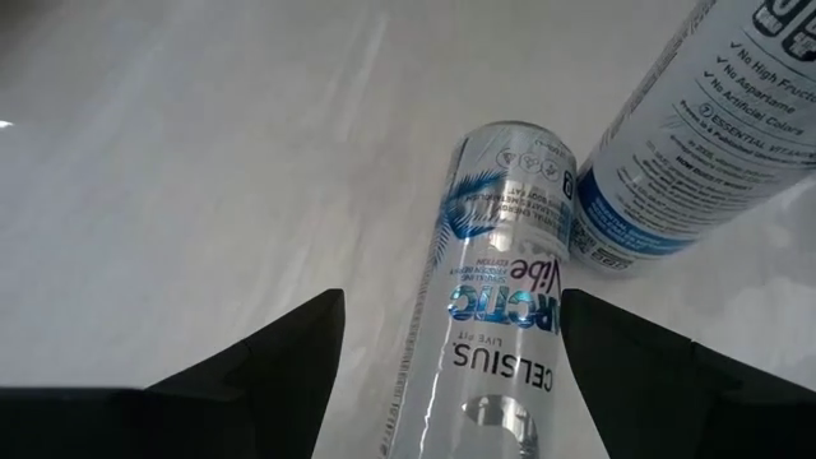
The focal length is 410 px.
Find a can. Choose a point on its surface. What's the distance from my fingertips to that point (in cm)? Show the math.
Where the fingertips would meet: pixel (450, 305), depth ~ 11.0 cm
Can: pixel (706, 147), depth ~ 11.5 cm
Ahead = object depth - fingertip depth = 11.5 - 11.0 = 0.5 cm
Right of the fingertips ~ 7.3 cm
Down from the fingertips ~ -4.3 cm
Distance = sqrt(ahead**2 + right**2 + down**2) = sqrt(0.5**2 + 7.3**2 + (-4.3)**2) = 8.5 cm
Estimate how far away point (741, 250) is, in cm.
21.0
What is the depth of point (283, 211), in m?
0.21
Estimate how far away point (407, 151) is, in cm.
22.9
